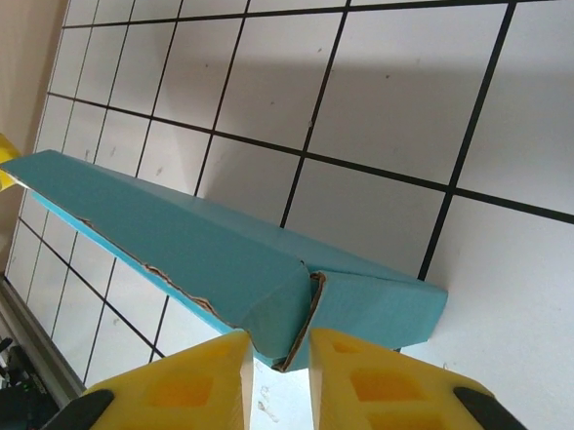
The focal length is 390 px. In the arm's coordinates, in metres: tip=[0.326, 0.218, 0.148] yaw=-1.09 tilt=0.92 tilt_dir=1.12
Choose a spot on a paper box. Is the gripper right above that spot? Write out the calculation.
Paper box: at (253, 276)
Spot straight below the gripper: (299, 346)
Offset right in the picture ≈ -0.006 m
Offset up in the picture ≈ 0.018 m
Picture right, in the arm's axes = (cos(yaw), sin(yaw)) = (cos(-1.09), sin(-1.09)) = (0.462, -0.887)
Picture up, in the arm's axes = (-sin(yaw), cos(yaw)) = (0.887, 0.462)
Move = offset right × picture right + offset up × picture up = -0.006 × (0.462, -0.887) + 0.018 × (0.887, 0.462) = (0.013, 0.014) m
New position = tip + move = (0.326, 0.218) + (0.013, 0.014) = (0.339, 0.232) m
Length of the move = √(0.013² + 0.014²) = 0.019 m
Lined up (within 0.02 m)? 0.019 < 0.02, so yes
